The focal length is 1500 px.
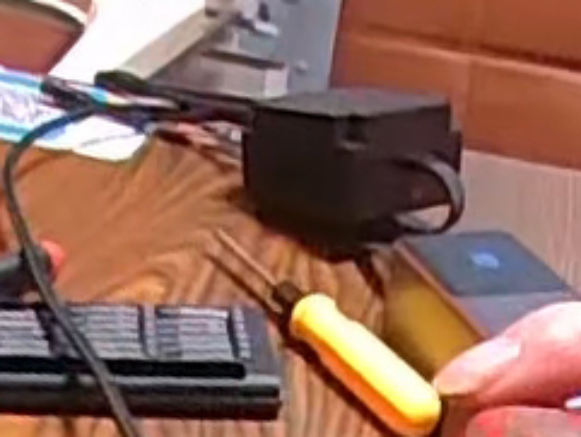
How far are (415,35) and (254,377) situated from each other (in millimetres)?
862

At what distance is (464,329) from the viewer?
538mm

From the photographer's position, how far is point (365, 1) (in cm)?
134.9

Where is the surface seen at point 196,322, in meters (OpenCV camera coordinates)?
(-0.036, 0.040, 0.570)

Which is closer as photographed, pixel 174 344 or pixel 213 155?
pixel 174 344

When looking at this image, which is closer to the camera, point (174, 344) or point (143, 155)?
point (174, 344)

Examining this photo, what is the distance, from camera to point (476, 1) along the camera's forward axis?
1326mm

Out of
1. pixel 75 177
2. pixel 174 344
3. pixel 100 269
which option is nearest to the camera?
pixel 174 344

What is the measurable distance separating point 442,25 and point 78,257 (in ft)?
2.561

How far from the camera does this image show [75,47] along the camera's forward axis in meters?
1.219

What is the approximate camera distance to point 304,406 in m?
0.552

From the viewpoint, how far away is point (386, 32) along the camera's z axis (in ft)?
4.491

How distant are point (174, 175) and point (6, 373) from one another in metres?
0.225

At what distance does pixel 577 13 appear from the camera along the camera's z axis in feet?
4.344

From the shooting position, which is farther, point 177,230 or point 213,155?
point 213,155

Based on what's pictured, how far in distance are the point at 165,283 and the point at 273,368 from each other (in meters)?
0.091

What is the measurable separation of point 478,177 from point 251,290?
192 millimetres

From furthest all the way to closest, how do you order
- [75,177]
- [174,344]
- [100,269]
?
[75,177]
[100,269]
[174,344]

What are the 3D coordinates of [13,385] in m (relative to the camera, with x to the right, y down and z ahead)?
(-0.098, 0.059, 0.525)

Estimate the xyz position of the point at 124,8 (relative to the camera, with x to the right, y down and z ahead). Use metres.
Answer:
(-0.132, -0.166, 1.191)

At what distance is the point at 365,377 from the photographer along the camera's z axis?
55.5 centimetres

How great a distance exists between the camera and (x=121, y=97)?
817 mm

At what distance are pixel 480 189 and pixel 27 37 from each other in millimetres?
545
